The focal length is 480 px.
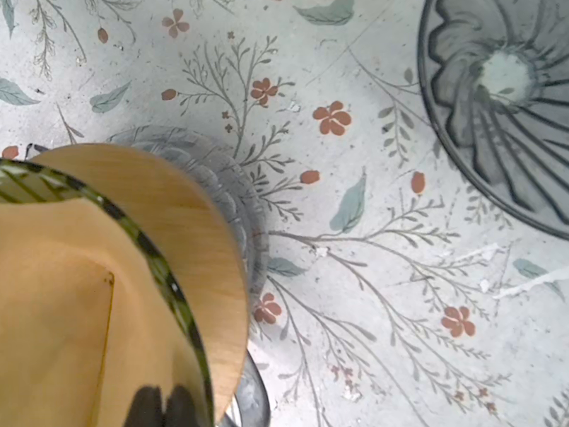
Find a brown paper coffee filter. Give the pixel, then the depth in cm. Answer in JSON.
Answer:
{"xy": [9, 352], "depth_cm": 13.1}

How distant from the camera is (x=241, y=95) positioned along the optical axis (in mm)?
244

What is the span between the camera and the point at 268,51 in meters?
0.242

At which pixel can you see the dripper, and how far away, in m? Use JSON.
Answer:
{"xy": [208, 242], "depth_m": 0.145}

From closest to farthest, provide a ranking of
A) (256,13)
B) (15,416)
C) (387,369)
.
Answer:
(15,416), (256,13), (387,369)

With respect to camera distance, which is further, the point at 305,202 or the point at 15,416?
the point at 305,202

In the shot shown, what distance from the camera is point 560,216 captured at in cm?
17.1

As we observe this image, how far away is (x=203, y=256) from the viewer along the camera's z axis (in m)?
0.145

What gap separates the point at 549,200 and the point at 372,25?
111 millimetres

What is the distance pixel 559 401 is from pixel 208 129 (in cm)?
19.5

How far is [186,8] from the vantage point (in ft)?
0.782

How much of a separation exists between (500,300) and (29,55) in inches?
10.53

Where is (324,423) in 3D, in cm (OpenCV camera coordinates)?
(1.5, 9.5, 26.4)

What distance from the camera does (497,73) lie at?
0.797ft

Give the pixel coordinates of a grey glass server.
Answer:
(244, 199)

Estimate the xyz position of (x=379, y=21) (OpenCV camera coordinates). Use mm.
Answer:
(45, -89, 240)

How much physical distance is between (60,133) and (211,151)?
8.8 centimetres

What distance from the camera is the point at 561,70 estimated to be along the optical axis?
0.236 metres

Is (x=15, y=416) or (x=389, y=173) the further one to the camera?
(x=389, y=173)

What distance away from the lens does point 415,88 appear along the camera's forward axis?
0.245m
